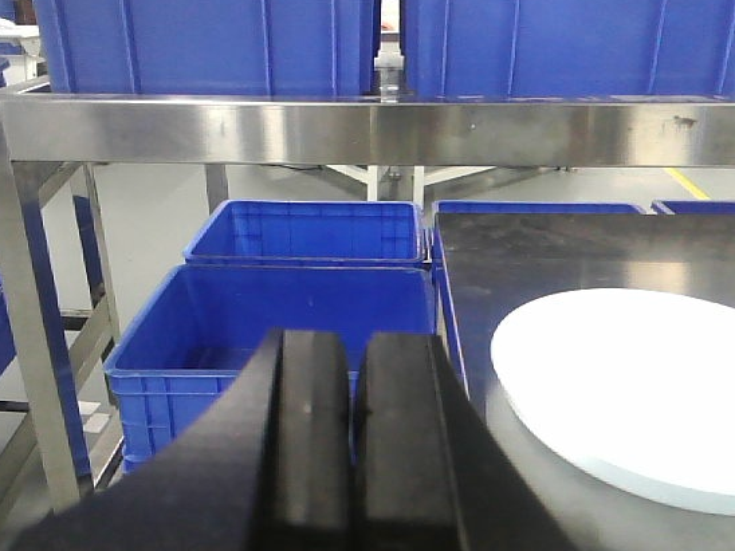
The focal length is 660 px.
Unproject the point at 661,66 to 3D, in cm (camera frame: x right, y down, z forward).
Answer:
(28.5, -20.4, 65.2)

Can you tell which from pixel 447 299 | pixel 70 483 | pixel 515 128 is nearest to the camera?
pixel 447 299

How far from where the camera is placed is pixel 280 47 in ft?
2.13

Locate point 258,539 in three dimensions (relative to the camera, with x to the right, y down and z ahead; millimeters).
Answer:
(-11, 26, 67)

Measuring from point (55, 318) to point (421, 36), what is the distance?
0.49m

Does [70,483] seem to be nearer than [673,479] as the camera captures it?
No

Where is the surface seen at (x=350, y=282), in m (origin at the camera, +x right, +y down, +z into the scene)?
(-0.027, 0.011, 1.080)

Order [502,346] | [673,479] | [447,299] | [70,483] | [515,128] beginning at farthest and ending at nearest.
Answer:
[70,483]
[515,128]
[447,299]
[502,346]
[673,479]

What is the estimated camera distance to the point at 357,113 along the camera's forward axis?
59.7cm

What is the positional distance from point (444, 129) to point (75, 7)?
1.229 feet

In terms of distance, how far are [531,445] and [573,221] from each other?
0.31 m

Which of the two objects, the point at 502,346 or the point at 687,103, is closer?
the point at 502,346

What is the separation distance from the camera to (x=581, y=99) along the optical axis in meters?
0.63

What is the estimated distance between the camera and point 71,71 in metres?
0.64

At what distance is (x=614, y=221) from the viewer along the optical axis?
0.61 m

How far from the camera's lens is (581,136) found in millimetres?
605

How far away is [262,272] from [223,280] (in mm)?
68

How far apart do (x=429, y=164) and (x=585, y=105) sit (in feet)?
0.48

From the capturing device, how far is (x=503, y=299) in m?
0.48

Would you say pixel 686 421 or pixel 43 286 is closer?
pixel 686 421

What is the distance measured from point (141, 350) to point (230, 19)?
48.9 cm

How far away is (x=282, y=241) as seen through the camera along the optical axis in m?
1.36

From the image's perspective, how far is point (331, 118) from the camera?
59.7 cm
